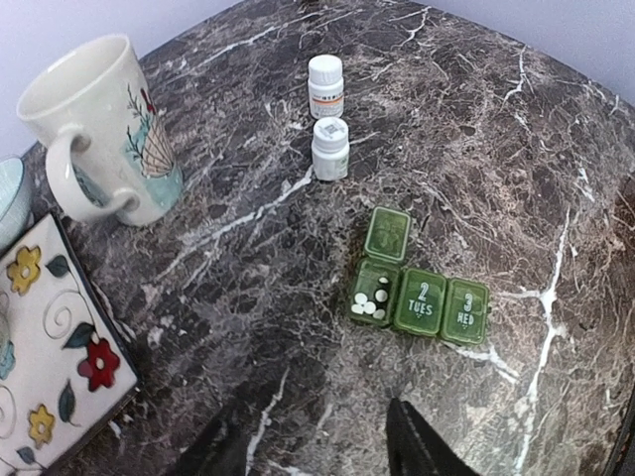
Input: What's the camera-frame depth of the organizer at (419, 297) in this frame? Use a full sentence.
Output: In camera coordinates, the organizer at (419, 297) has a depth of 196 millimetres.
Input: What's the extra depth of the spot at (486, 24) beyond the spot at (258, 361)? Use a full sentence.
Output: Compared with the spot at (258, 361), the spot at (486, 24) is farther from the lens by 273 millimetres.
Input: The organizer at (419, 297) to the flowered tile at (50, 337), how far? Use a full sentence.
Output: The distance from the organizer at (419, 297) to the flowered tile at (50, 337) is 278 millimetres.
